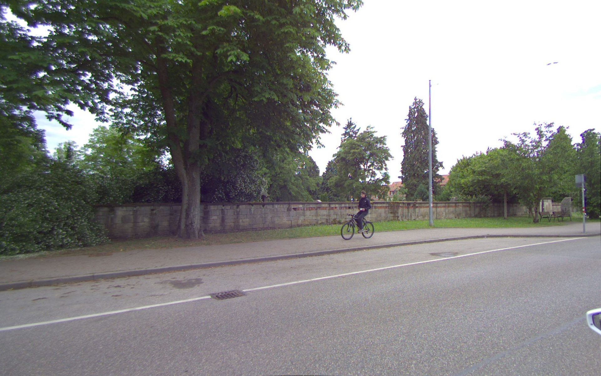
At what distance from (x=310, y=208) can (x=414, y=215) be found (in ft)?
30.4

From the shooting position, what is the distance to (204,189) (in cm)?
1542

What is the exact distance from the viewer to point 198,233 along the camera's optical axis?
11.9 metres

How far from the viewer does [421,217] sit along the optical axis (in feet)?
73.7

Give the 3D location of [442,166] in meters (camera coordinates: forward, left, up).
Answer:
(55.78, -25.22, 4.17)

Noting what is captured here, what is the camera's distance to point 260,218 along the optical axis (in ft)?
50.0

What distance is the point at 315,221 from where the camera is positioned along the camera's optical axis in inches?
677

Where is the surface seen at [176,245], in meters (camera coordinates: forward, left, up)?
(10.16, 4.17, -1.74)

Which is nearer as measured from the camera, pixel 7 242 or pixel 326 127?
pixel 7 242

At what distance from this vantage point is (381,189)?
61401 millimetres

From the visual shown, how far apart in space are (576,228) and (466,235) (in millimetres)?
7724

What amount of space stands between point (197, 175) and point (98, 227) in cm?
383

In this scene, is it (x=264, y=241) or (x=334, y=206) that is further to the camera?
(x=334, y=206)

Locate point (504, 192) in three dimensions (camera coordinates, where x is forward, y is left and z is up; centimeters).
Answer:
(2907, -1901, -22)

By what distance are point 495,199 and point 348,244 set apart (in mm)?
25735

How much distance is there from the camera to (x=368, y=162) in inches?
2383

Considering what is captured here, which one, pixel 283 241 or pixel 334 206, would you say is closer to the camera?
pixel 283 241

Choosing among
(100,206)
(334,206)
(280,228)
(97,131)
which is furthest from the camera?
(97,131)

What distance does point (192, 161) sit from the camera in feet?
39.1

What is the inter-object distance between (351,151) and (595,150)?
34.0 m

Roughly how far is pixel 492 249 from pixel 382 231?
4.92m

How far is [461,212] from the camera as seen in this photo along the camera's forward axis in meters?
25.9

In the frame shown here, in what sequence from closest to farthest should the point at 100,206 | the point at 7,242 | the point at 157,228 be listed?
the point at 7,242, the point at 100,206, the point at 157,228
